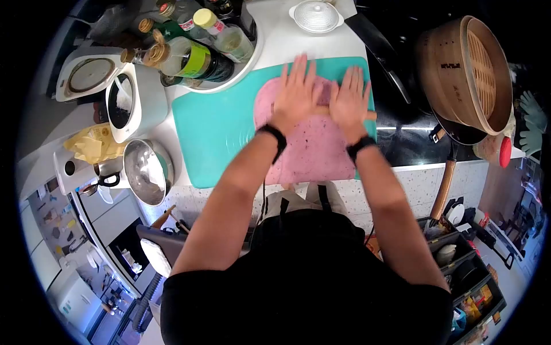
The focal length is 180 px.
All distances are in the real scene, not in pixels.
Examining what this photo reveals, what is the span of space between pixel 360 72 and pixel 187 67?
15.47 inches

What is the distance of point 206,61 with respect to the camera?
274mm

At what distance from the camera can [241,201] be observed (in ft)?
0.894

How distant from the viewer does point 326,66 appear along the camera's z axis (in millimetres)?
380

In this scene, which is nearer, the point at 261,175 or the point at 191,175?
the point at 261,175

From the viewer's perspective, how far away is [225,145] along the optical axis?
0.496 m

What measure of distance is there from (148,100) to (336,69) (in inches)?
24.13

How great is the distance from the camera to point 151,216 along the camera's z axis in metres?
1.757

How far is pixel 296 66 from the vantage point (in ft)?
1.183

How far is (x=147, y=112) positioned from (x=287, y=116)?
0.503 metres

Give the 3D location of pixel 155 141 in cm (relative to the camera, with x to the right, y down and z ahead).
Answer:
(-48.2, -11.6, 51.8)

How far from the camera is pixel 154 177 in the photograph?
56.9 cm

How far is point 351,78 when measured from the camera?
0.370 m

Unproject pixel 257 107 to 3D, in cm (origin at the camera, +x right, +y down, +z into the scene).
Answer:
(-7.5, -17.4, 44.9)

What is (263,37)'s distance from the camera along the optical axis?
1.231 ft

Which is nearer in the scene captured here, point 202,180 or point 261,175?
point 261,175

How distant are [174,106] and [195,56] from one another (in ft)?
1.015

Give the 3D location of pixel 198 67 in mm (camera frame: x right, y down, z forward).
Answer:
(-165, -197, 260)

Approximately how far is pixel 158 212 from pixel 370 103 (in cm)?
231.6

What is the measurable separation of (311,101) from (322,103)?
2.31 inches
